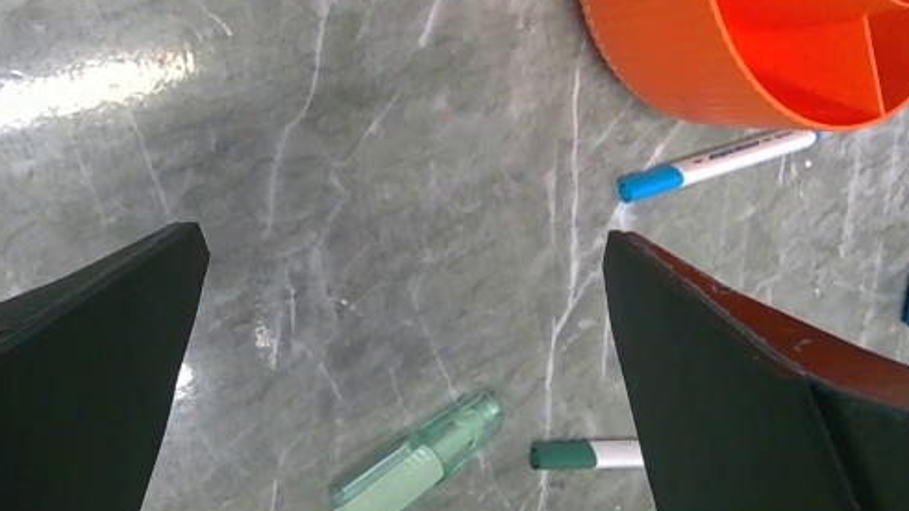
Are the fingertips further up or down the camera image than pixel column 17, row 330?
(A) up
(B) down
A
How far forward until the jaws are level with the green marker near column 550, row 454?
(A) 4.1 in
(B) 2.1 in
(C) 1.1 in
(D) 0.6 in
C
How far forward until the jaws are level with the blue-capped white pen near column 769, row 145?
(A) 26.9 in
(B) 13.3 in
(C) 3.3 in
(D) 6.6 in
D
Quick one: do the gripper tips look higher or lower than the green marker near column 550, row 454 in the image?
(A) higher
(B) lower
A
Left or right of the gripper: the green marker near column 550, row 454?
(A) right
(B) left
A
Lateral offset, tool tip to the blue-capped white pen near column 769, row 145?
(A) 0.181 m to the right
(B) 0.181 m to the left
A
